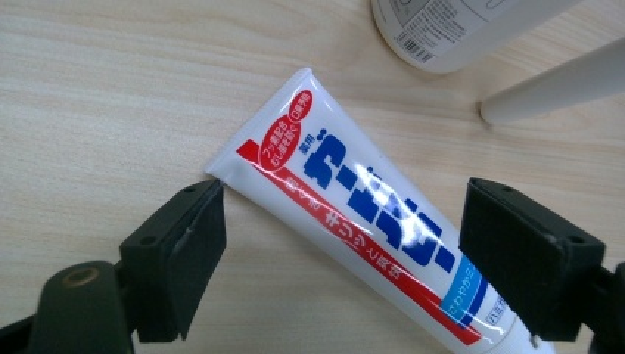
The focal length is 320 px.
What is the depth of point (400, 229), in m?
0.13
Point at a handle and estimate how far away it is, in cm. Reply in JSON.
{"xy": [560, 81], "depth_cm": 13.7}
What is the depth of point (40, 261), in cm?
10.9
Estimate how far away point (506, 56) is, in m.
0.20
